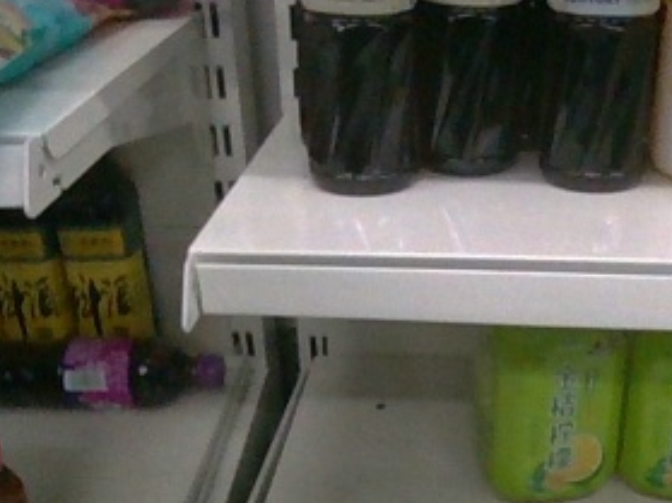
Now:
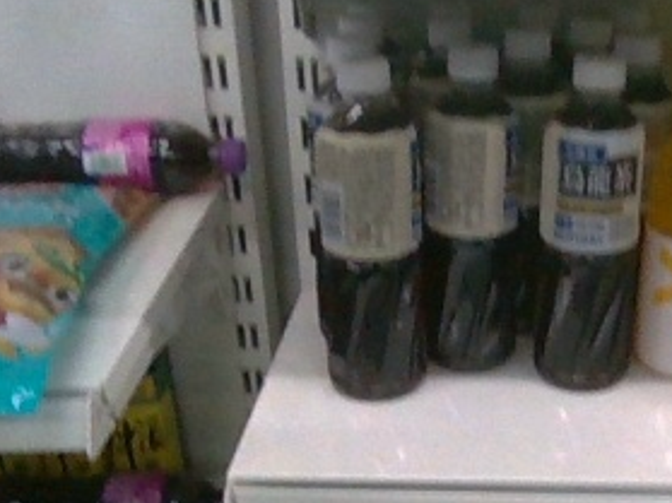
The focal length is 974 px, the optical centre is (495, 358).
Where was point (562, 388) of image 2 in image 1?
[571, 189]
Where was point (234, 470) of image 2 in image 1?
[197, 247]
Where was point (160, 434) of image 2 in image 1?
[129, 297]
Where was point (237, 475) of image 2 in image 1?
[200, 251]
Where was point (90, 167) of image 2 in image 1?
out of view
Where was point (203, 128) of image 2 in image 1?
out of view
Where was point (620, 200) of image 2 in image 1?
out of view
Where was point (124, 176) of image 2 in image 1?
out of view
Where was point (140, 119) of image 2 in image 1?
out of view
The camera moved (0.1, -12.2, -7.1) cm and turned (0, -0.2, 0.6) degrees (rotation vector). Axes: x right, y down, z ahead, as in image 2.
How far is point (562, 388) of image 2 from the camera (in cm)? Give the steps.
Same point in image 1: (571, 189)
Lens distortion: small
Corrected for the turn = (571, 189) rotated by (0, 0.2, -0.6) degrees = (573, 188)
Disparity in y = 188 − 388 = -200 px
Pixels from centre = 188 − 358 = -170 px
Depth = (focal length × move down − pixels from centre × move ahead) ÷ disparity = (974 × (-12.2) − (-170) × (-7.1)) ÷ (-200) = (-11882.8 − 1207) ÷ (-200) = -13089.8 ÷ (-200) = 65.4 cm
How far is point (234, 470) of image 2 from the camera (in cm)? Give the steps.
Same point in image 1: (197, 247)
Lens distortion: small
Corrected for the turn = (197, 247) rotated by (0, 0.2, -0.6) degrees = (200, 250)
Disparity in y = 250 − 470 = -220 px
Pixels from centre = 250 − 358 = -108 px
Depth = (focal length × move down − pixels from centre × move ahead) ÷ disparity = (974 × (-12.2) − (-108) × (-7.1)) ÷ (-220) = (-11882.8 − 766.8) ÷ (-220) = -12649.6 ÷ (-220) = 57.5 cm
